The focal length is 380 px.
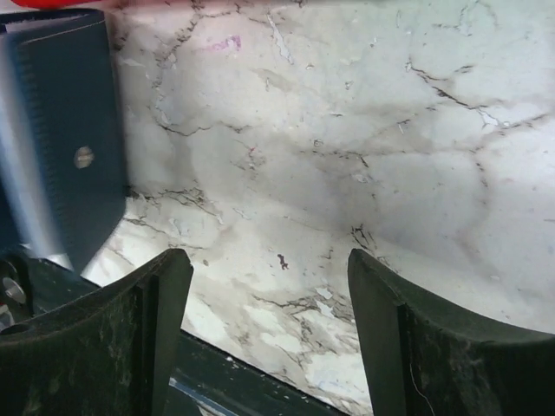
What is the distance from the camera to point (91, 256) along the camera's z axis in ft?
0.633

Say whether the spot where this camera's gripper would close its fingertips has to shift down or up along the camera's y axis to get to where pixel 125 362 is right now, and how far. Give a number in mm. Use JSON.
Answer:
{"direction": "down", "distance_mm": 17}

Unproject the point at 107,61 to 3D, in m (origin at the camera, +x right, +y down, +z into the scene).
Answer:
(-0.082, -0.071, 0.182)

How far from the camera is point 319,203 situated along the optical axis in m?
0.170

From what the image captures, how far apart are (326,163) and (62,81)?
114 mm

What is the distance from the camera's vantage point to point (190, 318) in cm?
25.6

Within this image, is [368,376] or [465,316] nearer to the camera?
[465,316]

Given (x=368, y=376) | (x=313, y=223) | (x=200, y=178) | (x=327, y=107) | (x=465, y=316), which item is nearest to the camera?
(x=465, y=316)

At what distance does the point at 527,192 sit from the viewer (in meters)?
0.130

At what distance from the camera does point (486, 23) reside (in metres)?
0.116

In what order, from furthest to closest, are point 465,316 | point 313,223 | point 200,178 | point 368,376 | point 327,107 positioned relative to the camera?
point 200,178 > point 313,223 > point 327,107 > point 368,376 > point 465,316

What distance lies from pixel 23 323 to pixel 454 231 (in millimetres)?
143

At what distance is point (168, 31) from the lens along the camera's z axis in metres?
0.168

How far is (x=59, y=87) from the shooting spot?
6.01 inches

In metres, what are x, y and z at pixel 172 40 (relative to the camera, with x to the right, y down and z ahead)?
(-0.047, -0.076, 0.169)

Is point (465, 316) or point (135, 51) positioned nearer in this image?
point (465, 316)

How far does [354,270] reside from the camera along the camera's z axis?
0.450ft

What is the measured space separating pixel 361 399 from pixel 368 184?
13.4 cm

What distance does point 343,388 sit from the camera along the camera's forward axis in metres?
0.217

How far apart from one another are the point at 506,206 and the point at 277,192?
0.309 feet

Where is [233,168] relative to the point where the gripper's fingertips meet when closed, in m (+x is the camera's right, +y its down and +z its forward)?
(-0.017, -0.039, 0.035)

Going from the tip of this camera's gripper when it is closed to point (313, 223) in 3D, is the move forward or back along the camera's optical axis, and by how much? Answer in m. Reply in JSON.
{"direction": "forward", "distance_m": 0.027}

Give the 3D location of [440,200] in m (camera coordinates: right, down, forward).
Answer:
(0.063, -0.003, 0.145)

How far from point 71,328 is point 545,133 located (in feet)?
0.472

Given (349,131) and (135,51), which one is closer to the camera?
(349,131)

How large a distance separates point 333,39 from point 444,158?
6.0 cm

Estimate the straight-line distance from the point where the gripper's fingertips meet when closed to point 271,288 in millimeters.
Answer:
63
